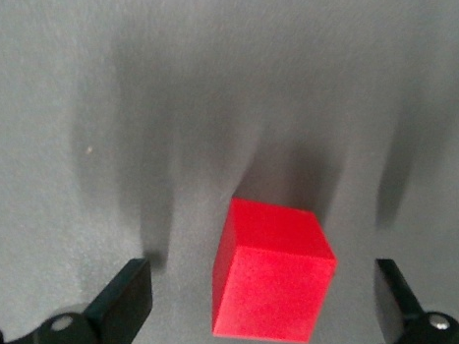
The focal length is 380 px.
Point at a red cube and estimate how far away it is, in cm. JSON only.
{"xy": [275, 260], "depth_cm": 12.1}
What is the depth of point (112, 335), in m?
0.118
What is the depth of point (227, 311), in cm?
12.2
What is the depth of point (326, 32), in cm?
13.9
